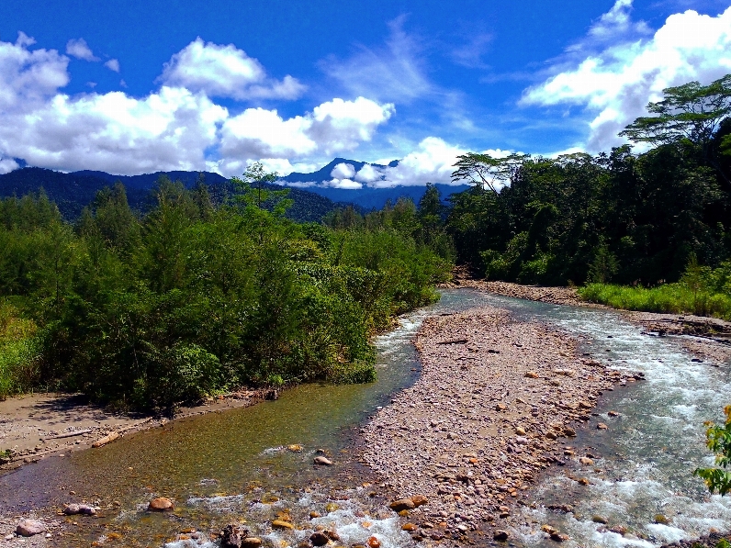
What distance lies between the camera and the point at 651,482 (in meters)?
8.55

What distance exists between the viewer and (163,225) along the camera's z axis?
14.2 meters

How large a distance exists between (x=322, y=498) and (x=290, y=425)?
138 inches

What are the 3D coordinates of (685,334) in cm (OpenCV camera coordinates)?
(1305, 247, 2088)

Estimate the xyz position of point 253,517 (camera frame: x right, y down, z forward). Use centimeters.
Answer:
(-163, 355, 772)

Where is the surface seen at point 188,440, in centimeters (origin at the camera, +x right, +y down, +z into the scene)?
(-357, 337, 1082)

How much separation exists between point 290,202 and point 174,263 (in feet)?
31.8

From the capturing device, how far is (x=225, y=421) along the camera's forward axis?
1191 centimetres

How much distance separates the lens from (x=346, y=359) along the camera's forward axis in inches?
641

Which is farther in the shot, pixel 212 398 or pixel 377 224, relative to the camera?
pixel 377 224

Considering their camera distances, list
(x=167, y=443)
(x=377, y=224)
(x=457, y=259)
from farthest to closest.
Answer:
(x=377, y=224)
(x=457, y=259)
(x=167, y=443)

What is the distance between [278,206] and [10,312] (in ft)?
37.5

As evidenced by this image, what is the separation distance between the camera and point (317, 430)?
37.0 ft

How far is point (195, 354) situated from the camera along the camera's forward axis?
12.6 meters

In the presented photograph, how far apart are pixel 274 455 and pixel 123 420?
13.0 feet

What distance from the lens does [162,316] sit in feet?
41.1

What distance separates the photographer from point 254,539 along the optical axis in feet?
22.9

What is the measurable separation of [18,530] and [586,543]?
767 centimetres

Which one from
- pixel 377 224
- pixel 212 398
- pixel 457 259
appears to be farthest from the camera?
pixel 377 224

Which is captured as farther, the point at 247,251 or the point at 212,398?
the point at 247,251

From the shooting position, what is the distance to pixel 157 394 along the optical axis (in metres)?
12.5

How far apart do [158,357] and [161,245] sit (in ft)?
10.5
